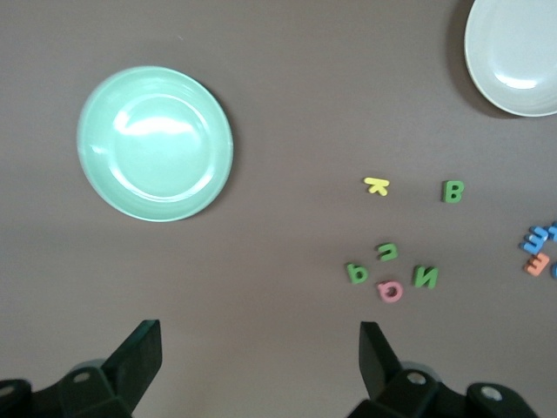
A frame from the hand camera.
To line the tool tip up with the glossy green plate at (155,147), do you move up or down in the image? Answer in JSON. -> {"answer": "up"}
What is the remaining forward travel for the fingers to reach the glossy green plate, in inches? Answer in JSON. -> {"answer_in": 12.1}
Measure the sideways offset of the glossy green plate from the jaws. Give it in inches. Answer in JSON. Count left as positive. -> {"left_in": 6.4}
